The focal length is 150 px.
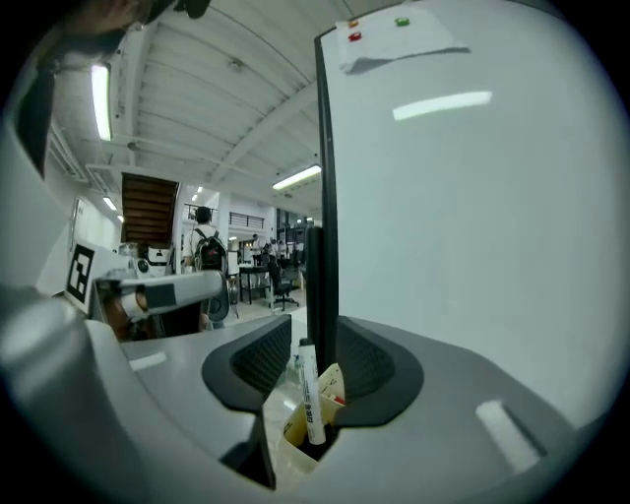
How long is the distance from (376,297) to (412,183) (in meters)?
0.11

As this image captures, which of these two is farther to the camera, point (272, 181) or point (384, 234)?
point (272, 181)

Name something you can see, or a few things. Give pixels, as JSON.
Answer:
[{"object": "white marker", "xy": [310, 389]}, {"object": "yellowish holder", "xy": [334, 383]}]

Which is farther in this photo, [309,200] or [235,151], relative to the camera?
[309,200]

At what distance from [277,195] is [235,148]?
1490mm

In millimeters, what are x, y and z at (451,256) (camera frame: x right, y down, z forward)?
(112, 6, 98)

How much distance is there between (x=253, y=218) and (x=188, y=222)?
162.3cm

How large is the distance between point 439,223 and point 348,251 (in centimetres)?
8.9

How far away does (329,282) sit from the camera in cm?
16.8

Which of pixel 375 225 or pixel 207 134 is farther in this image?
pixel 207 134

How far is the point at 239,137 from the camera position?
1772 mm

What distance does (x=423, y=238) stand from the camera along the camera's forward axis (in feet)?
0.37

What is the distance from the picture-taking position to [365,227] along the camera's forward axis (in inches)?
5.65

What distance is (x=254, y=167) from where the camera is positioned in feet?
8.61

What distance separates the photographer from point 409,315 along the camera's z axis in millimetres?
116

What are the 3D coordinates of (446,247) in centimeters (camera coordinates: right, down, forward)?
(10.9, -0.1, 10.0)

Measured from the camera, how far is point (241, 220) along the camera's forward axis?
10.803 ft

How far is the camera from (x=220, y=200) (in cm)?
280.0
